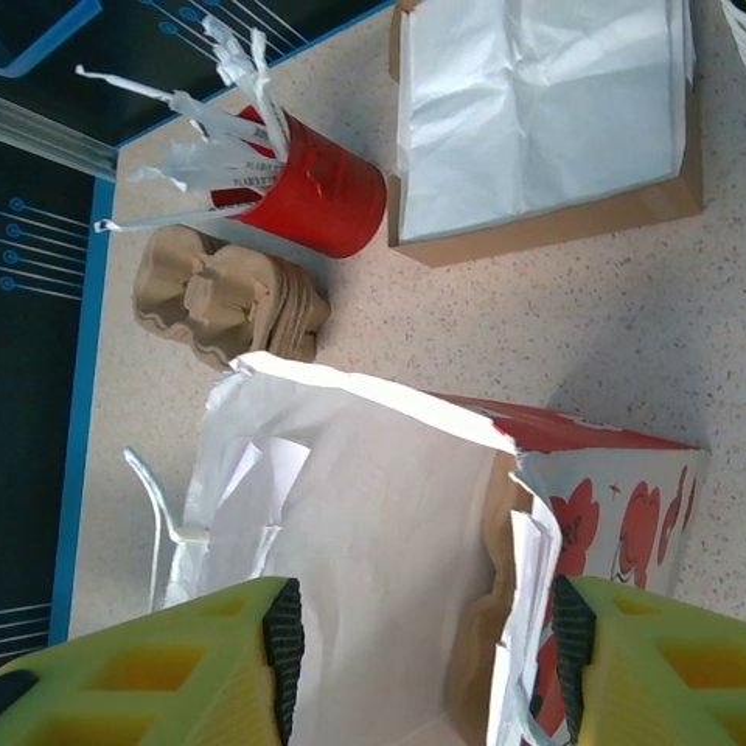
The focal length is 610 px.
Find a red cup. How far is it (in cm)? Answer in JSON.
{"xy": [327, 201], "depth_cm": 48.2}
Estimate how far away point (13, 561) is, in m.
0.793
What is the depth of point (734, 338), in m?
0.356
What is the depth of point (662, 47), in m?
0.364
